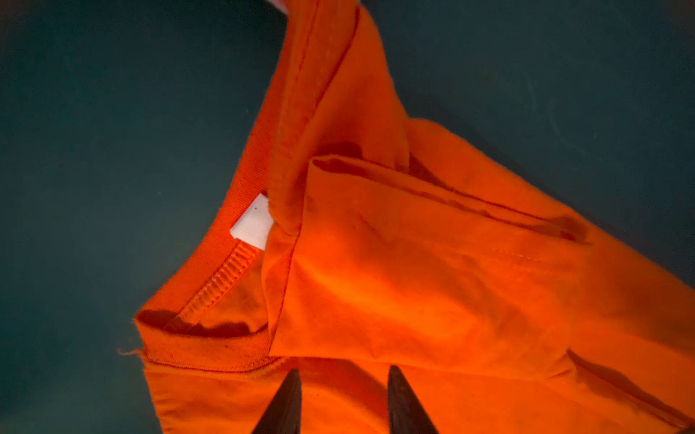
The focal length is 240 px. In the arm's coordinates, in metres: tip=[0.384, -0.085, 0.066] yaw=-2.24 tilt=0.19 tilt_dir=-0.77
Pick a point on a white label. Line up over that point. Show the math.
White label: at (252, 226)
Spot straight below the gripper: (340, 306)
Error right in the picture ≈ -0.045 m
Error up in the picture ≈ 0.039 m
Picture right, in the arm's axes = (cos(yaw), sin(yaw)) = (cos(-2.24), sin(-2.24)) = (-0.620, -0.784)
Picture up, in the arm's axes = (-sin(yaw), cos(yaw)) = (0.784, -0.620)
Move = error right × picture right + error up × picture up = -0.045 × (-0.620, -0.784) + 0.039 × (0.784, -0.620) = (0.058, 0.011) m
New position = tip + move = (0.384, -0.085) + (0.058, 0.011) = (0.442, -0.074) m
Length of the move = √(0.058² + 0.011²) = 0.059 m
Lined up already (within 0.02 m)? 0.059 ≥ 0.02, so no
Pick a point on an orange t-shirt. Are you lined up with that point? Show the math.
Orange t-shirt: at (423, 266)
Spot straight below the gripper: (340, 306)
Error right in the picture ≈ 0.043 m
Error up in the picture ≈ 0.021 m
Picture right, in the arm's axes = (cos(yaw), sin(yaw)) = (cos(-2.24), sin(-2.24)) = (-0.620, -0.784)
Picture up, in the arm's axes = (-sin(yaw), cos(yaw)) = (0.784, -0.620)
Move = error right × picture right + error up × picture up = 0.043 × (-0.620, -0.784) + 0.021 × (0.784, -0.620) = (-0.010, -0.047) m
New position = tip + move = (0.384, -0.085) + (-0.010, -0.047) = (0.374, -0.132) m
Length of the move = √((-0.010)² + (-0.047)²) = 0.048 m
Lined up (within 0.02 m)? 0.048 ≥ 0.02, so no
